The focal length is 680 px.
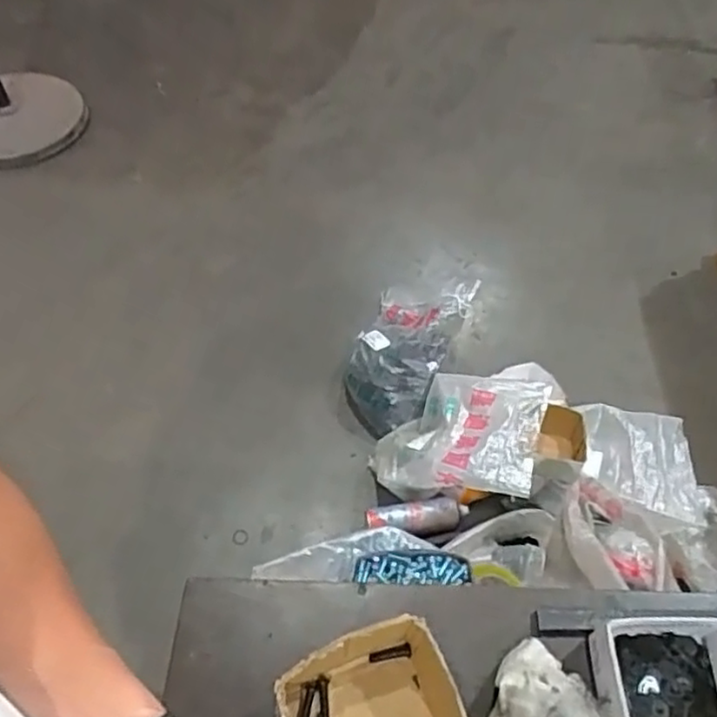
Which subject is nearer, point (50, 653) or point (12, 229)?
point (50, 653)

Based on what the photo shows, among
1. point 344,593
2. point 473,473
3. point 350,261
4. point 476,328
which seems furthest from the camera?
point 350,261

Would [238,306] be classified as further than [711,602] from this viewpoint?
Yes

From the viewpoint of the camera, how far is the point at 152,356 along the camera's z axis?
1687mm

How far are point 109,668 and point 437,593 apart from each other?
1.181 ft

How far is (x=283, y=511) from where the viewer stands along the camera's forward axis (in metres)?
1.407

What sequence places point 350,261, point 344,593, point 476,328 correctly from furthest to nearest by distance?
point 350,261, point 476,328, point 344,593

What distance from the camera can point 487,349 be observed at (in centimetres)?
164.3

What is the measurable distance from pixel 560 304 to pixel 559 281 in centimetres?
7.1

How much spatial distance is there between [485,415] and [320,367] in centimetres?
47.8

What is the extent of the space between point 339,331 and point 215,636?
1110 millimetres

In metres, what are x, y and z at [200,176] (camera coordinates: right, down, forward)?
(-0.456, -0.529, 1.998)

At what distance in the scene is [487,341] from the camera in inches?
64.81

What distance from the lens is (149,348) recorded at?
1695 mm

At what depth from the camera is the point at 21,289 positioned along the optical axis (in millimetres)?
1629

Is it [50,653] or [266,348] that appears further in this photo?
[266,348]

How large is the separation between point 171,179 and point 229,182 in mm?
163

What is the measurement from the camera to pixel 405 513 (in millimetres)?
1339

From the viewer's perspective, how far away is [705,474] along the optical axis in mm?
1612

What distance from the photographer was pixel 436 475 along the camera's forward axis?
130.9 centimetres

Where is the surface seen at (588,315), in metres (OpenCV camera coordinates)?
(0.648, -0.123, 1.856)

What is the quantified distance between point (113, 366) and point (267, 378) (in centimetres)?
35.3

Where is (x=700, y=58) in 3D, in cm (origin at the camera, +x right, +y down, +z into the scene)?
(125.8, -110.3, 237.7)
